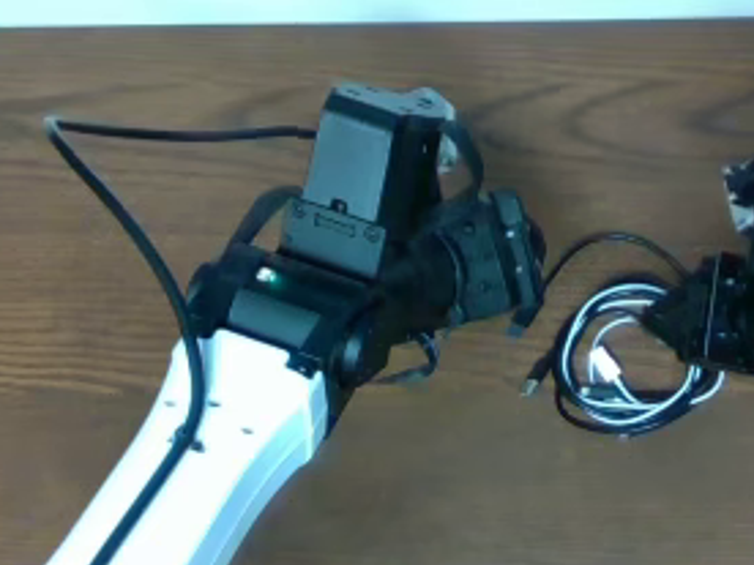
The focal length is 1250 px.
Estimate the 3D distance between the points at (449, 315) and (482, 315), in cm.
1.9
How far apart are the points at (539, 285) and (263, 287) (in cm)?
20.9
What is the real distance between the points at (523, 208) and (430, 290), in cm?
8.5
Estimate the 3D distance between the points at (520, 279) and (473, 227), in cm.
4.1
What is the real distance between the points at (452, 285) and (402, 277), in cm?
5.5
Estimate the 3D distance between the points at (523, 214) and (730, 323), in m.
0.144
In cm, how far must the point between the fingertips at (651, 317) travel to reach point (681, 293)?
4.1
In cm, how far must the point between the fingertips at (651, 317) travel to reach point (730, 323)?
10.4
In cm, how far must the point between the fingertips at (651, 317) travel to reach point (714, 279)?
11.0
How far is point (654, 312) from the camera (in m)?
0.830
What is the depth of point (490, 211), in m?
0.680
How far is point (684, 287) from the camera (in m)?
0.801
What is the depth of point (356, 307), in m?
0.544
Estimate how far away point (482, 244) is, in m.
0.687
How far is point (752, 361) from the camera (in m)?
0.759
